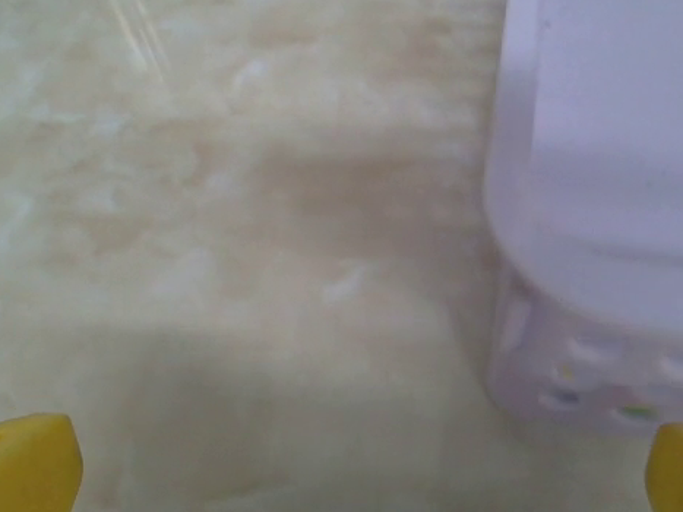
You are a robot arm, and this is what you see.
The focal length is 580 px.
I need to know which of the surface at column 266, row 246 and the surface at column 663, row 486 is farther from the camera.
The surface at column 266, row 246

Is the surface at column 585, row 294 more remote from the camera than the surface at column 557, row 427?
No

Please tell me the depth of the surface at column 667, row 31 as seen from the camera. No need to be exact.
About 0.22 meters

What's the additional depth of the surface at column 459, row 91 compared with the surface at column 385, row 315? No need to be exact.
About 0.05 meters

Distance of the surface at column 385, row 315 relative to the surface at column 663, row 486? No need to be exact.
About 0.08 meters

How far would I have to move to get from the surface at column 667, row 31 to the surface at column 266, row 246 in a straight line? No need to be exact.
About 0.18 meters

